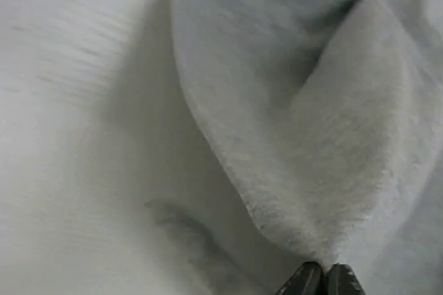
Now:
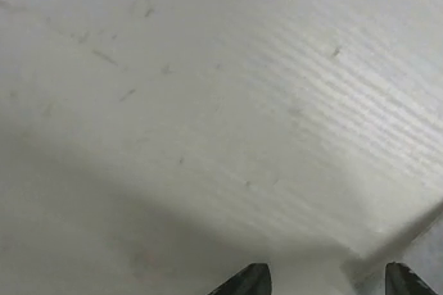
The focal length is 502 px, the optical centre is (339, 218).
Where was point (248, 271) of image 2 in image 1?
on the gripper
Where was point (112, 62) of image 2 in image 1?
out of view
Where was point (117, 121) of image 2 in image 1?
out of view
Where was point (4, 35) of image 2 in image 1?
out of view
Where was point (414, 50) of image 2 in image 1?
out of view
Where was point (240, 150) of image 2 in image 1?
out of view
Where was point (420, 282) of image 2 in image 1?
on the gripper
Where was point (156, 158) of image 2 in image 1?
out of view
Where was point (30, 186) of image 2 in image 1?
out of view
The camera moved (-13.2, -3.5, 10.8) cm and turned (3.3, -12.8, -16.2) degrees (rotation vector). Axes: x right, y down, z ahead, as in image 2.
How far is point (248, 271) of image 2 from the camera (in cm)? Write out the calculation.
Same point in image 1: it moves with the camera, so can't triangulate
Estimated depth ≈ 13.7 cm
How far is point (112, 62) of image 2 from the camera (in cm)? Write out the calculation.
Same point in image 1: out of view, so can't triangulate
Estimated depth ≈ 12.7 cm
